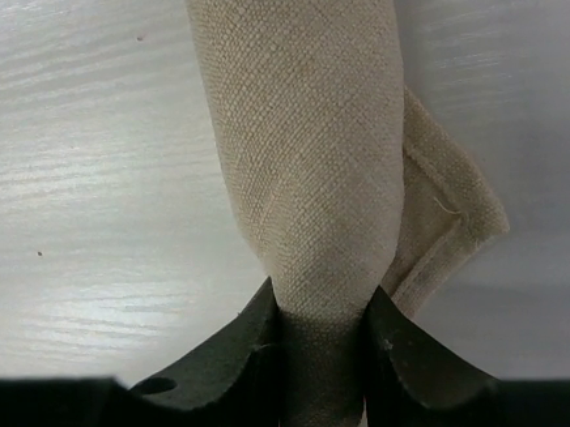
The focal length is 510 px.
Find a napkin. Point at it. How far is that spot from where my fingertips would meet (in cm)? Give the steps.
Where the fingertips would meet: pixel (321, 286), depth ≈ 14.9 cm
Napkin: pixel (298, 97), depth ≈ 10.2 cm
Ahead = object depth − fingertip depth = 10.2 − 14.9 = -4.7 cm
Right of the fingertips ≈ -0.4 cm
Down from the fingertips ≈ -4.4 cm
Straight-line distance = √(ahead² + right² + down²) = √((-4.7)² + (-0.4)² + (-4.4)²) = 6.5 cm
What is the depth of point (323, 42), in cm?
10.0
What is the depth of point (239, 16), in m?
0.101
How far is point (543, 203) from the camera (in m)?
0.130
